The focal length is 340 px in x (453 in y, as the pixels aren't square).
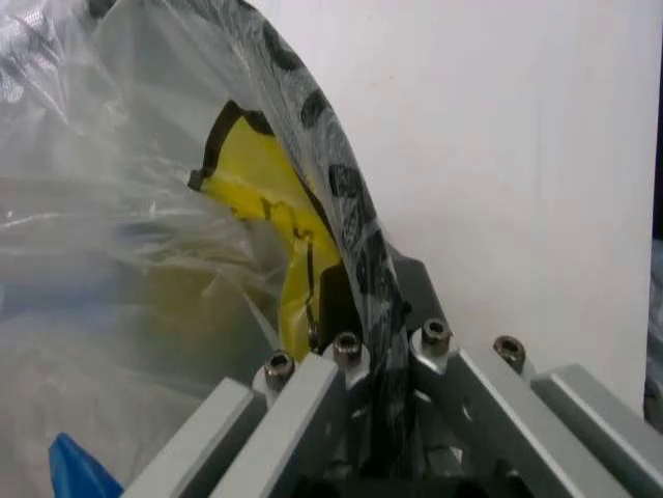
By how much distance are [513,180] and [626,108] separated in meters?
0.124

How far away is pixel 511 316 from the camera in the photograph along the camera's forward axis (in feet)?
1.330

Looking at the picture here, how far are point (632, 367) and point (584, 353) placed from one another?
0.062 metres

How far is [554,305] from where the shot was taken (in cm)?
40.0

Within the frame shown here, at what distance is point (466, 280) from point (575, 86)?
0.624 ft

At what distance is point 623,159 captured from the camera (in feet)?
1.193

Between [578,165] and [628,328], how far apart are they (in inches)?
6.65

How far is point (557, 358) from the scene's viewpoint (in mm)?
413

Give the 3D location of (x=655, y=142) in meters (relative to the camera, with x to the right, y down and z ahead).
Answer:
(0.353, -0.088, 0.360)

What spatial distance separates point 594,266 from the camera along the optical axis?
0.388 meters

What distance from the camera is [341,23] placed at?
1.149ft

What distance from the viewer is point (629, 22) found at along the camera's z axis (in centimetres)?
33.7

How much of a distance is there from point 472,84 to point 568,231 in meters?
0.170

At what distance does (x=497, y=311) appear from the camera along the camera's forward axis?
40.5cm

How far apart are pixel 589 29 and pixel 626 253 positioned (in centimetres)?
19.3

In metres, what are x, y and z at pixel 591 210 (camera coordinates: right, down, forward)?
(0.297, -0.035, 0.376)

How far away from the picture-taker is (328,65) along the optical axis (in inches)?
14.15

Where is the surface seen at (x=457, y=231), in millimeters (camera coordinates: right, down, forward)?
(149, -17, 388)
